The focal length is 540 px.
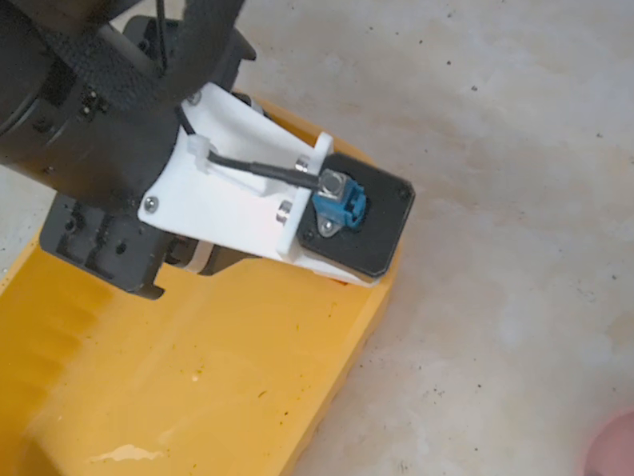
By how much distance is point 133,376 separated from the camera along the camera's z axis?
0.979 feet

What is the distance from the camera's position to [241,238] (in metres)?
0.181

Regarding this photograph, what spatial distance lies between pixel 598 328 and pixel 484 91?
13.9cm

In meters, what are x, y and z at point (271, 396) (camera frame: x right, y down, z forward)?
(-0.024, 0.078, 0.277)

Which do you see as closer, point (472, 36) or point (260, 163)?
point (260, 163)

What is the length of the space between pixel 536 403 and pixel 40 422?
265 millimetres

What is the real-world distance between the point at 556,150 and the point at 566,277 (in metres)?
0.068

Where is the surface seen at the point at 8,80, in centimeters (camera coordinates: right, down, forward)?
(-7.6, -3.6, 13.7)

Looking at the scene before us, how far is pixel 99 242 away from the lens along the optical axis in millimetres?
206

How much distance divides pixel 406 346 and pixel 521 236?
0.266ft

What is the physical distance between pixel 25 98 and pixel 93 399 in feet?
0.663

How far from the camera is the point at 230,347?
11.48 inches

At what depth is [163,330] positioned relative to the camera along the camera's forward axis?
304 mm

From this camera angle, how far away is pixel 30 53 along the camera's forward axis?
0.451 feet

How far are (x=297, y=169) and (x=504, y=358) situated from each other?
151 mm

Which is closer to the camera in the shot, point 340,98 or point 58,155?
point 58,155

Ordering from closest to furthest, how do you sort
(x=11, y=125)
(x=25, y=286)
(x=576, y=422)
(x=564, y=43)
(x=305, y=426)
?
(x=11, y=125), (x=305, y=426), (x=576, y=422), (x=25, y=286), (x=564, y=43)

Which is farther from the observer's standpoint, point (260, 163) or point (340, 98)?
point (340, 98)

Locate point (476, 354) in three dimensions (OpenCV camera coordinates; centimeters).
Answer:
(8.0, 5.5, 26.3)

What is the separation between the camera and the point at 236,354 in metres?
0.290

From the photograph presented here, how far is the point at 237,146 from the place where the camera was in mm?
189

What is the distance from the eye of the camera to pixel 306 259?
0.183m

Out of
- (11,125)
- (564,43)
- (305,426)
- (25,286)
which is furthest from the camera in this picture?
(564,43)
